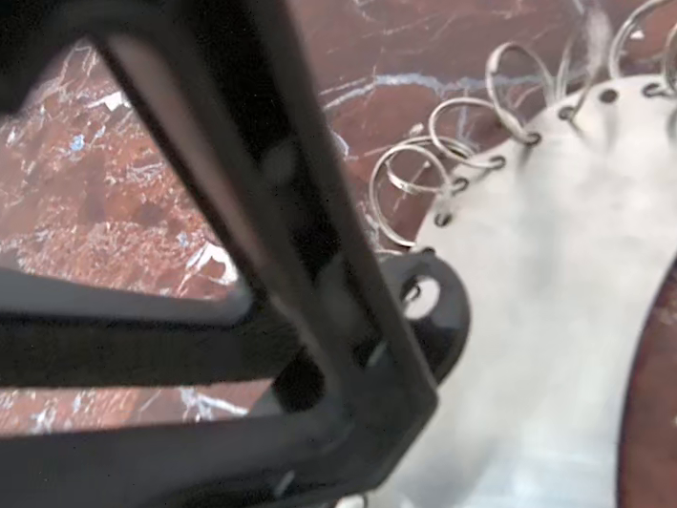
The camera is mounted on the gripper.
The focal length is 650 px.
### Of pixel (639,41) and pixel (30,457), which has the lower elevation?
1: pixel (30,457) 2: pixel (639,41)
2

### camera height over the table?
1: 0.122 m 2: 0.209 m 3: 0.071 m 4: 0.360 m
1

